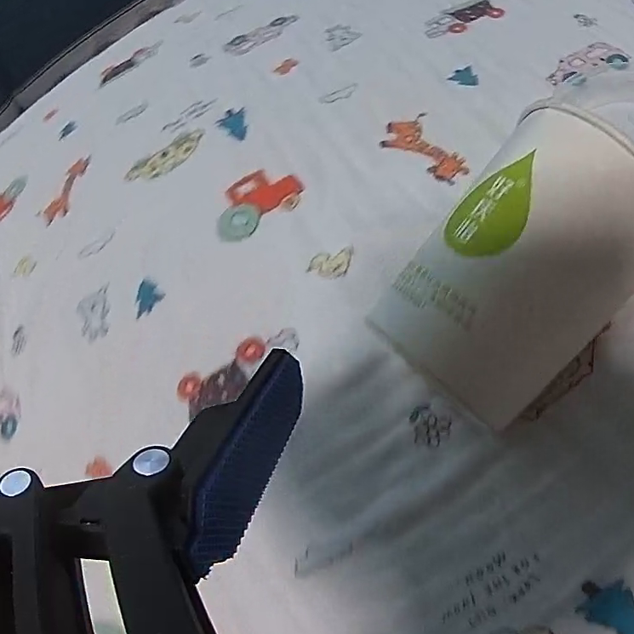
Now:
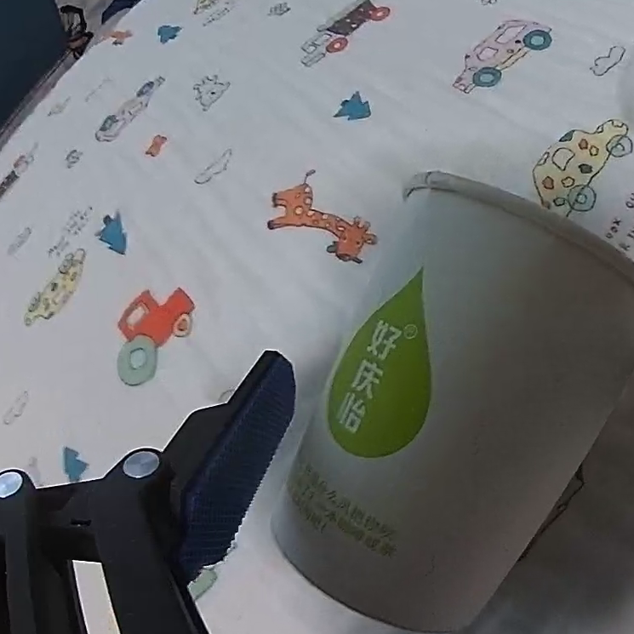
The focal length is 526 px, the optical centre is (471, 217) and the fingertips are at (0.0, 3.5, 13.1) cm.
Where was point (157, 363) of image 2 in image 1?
[258, 225]
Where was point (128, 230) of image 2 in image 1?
[250, 123]
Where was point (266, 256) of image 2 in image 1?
[375, 165]
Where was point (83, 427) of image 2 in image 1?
[169, 266]
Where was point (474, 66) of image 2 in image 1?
[565, 69]
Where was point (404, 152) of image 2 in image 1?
[501, 116]
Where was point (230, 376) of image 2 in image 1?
[325, 245]
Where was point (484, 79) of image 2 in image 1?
[572, 80]
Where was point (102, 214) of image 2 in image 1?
[225, 107]
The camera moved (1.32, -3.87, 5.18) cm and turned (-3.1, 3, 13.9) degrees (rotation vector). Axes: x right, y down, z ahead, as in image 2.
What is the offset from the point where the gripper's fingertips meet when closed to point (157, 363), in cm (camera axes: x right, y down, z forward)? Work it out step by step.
Match in image 1: (258, 225)
Lens distortion: too large to triangulate
Depth by eye ≈ 16.6 cm
Right of the camera ≈ -11.8 cm
Down from the camera ≈ 5.5 cm
From the fingertips = (right, down, depth) − fingertips = (-11.8, 5.5, 16.6) − (0.0, 3.5, 13.1) = (-11.8, 2.0, 3.5) cm
Is that point where the fingertips would close? no
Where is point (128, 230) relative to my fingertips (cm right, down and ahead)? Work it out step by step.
Match in image 1: (250, 123)
Lens distortion: too large to triangulate
Depth by eye ≈ 20.5 cm
Right of the camera ≈ -15.8 cm
Down from the camera ≈ 0.6 cm
From the fingertips = (right, down, depth) − fingertips = (-15.8, 0.6, 20.5) − (0.0, 3.5, 13.1) = (-15.8, -2.9, 7.4) cm
Is that point where the fingertips would close? no
